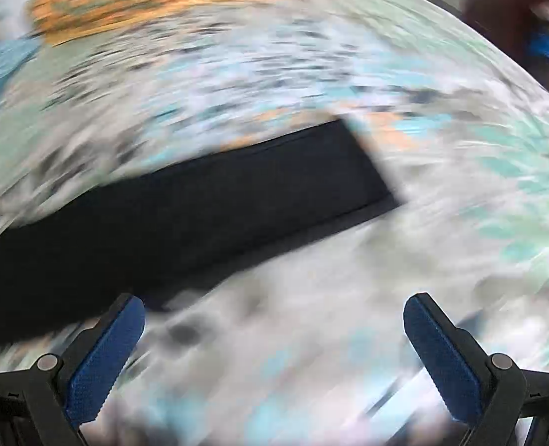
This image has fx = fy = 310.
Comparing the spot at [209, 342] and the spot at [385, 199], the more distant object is the spot at [385, 199].
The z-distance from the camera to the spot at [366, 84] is 374 millimetres.
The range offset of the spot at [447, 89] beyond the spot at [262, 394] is 163 millimetres.
